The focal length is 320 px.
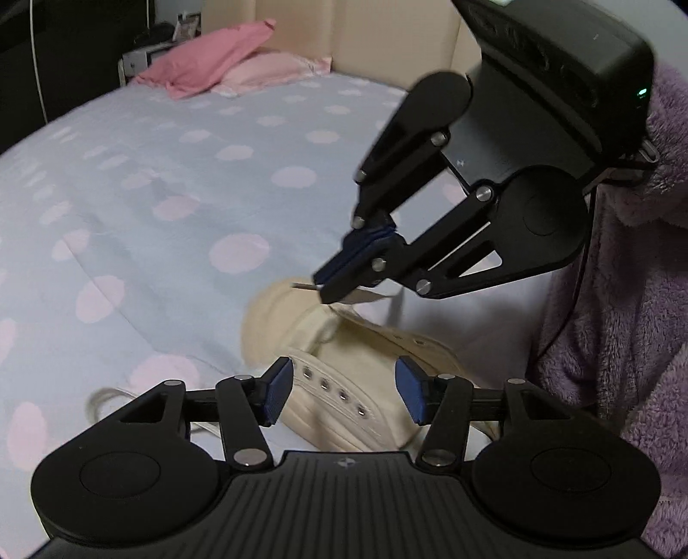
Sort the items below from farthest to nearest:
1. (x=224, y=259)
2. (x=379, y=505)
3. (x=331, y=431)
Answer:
(x=224, y=259), (x=331, y=431), (x=379, y=505)

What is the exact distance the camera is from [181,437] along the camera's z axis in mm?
61

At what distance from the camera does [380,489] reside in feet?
0.166

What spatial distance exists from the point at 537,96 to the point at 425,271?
106 mm

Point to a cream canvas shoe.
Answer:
(344, 366)

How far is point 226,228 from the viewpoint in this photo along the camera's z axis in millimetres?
389

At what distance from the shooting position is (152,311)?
294mm

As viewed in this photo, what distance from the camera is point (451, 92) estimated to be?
146 millimetres

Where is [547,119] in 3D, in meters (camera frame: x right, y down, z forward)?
(0.094, -0.078, 0.112)

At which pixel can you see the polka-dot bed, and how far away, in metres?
(172, 194), 0.435 metres

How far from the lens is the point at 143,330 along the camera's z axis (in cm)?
27.6

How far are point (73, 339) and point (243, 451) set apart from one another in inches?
13.04

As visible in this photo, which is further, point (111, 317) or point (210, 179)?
point (210, 179)

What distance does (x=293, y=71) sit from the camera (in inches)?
36.47

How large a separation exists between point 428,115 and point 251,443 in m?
0.170

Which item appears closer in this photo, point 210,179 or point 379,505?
point 379,505

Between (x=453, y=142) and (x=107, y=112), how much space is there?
47.59 inches

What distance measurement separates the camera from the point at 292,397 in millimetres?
216

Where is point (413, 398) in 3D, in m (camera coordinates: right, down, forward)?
(0.024, 0.040, 0.110)
